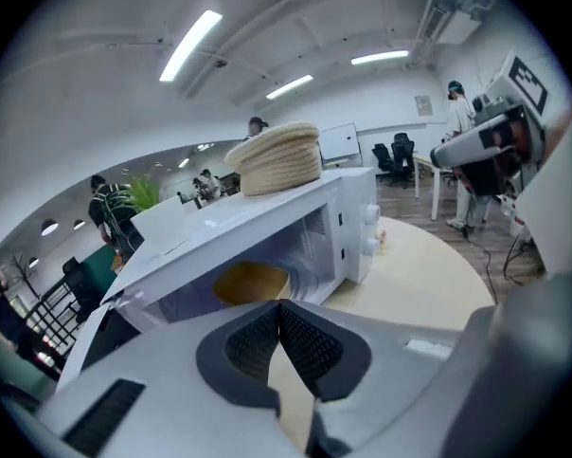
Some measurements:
Judge whether point x=264, y=167 lies more than 10 cm away from the camera.
yes

Judge whether point x=394, y=190 lies more than 440 cm away from the camera.
no

Judge whether point x=323, y=221 lies more than 56 cm away from the camera.
no

Judge whether point x=256, y=148 lies more than 10 cm away from the camera.
yes

